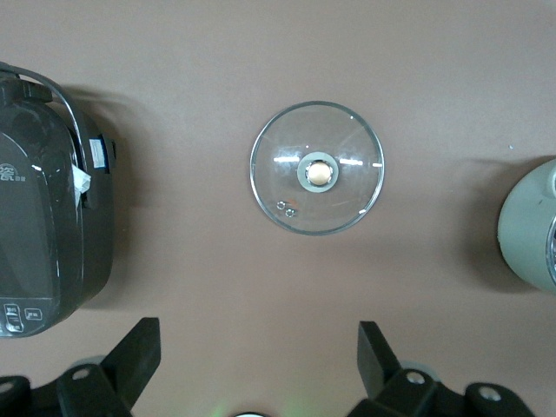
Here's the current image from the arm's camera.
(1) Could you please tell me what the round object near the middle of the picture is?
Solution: A clear glass lid with a knob
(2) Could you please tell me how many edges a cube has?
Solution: Twelve edges
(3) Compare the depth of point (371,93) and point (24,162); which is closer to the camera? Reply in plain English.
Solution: Point (24,162) is nearer the lens.
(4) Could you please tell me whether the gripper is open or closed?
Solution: The gripper is open, with its two black fingers well apart.
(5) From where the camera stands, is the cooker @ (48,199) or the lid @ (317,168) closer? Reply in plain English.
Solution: That's the cooker.
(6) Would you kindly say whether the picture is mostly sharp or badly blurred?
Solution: Mostly sharp
